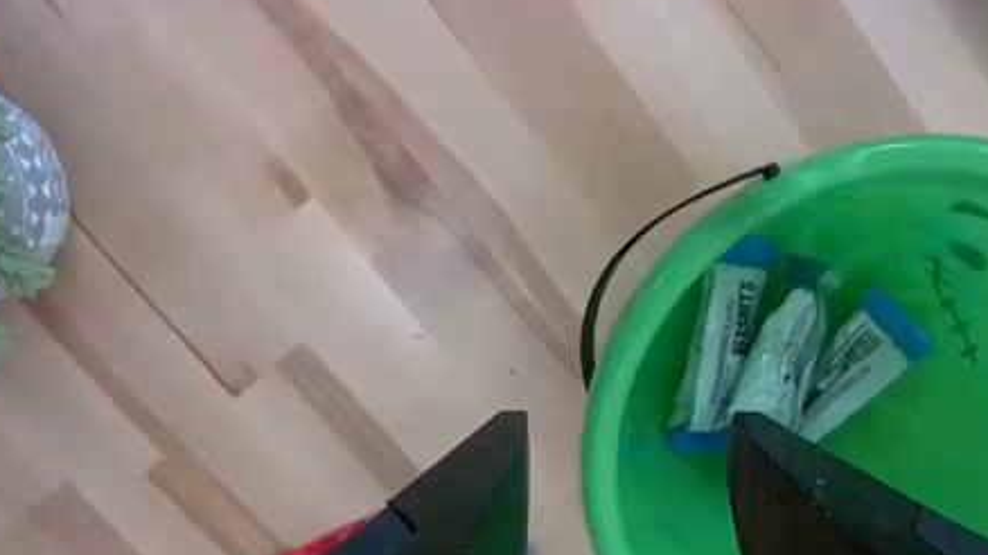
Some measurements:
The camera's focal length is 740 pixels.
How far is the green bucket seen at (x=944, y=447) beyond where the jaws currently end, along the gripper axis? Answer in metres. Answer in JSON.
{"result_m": 0.149}
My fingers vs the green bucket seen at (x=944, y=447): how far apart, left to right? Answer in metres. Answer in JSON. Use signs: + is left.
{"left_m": -0.128}
